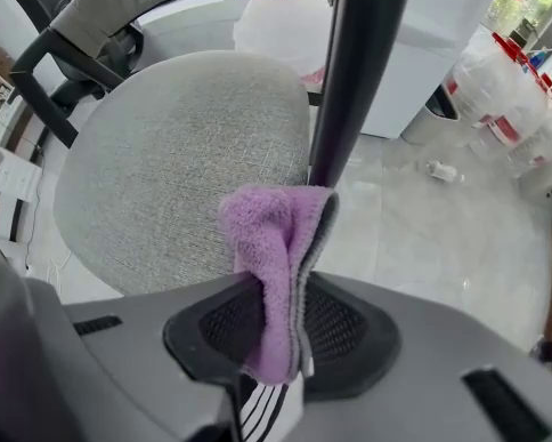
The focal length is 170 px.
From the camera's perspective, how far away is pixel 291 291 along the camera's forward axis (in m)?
0.104

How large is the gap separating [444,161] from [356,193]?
0.461 metres

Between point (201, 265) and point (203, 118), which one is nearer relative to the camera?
point (201, 265)

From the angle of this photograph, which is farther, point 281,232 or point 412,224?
point 412,224

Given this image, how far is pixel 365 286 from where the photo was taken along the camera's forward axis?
0.086m

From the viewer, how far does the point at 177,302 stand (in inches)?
2.85

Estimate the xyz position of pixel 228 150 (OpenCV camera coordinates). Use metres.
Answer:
(-0.043, -0.061, 0.141)

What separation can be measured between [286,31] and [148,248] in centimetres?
49.2

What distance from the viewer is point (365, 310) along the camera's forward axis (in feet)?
0.220

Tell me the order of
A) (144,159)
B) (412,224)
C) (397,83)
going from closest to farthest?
(144,159), (397,83), (412,224)

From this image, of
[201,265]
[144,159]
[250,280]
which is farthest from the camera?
[144,159]

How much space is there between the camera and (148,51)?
0.565m

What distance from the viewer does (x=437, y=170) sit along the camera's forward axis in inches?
19.08

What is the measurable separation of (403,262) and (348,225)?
238mm

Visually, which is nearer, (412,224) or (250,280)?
(250,280)

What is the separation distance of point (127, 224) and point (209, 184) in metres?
0.094

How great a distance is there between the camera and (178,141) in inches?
5.88

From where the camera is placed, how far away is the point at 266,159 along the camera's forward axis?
137 millimetres

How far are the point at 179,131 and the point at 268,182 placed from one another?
4.49 inches

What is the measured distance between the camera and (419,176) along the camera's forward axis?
0.528m

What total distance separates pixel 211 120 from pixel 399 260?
65.3 centimetres

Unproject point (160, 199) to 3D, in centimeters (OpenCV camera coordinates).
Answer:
(-10.4, -1.6, 13.9)

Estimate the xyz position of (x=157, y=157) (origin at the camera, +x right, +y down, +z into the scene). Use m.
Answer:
(-0.121, -0.060, 0.149)
